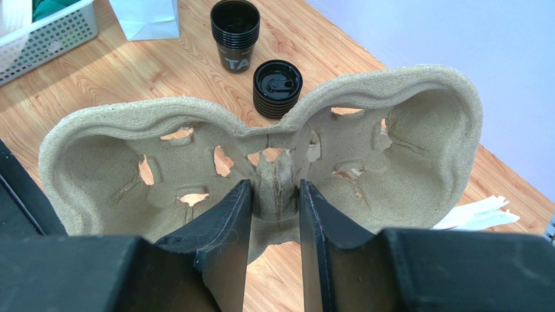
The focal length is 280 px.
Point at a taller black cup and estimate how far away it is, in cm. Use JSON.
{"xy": [234, 13], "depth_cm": 53.0}
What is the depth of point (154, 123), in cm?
12.5
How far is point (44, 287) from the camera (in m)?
0.03
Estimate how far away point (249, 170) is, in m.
0.14
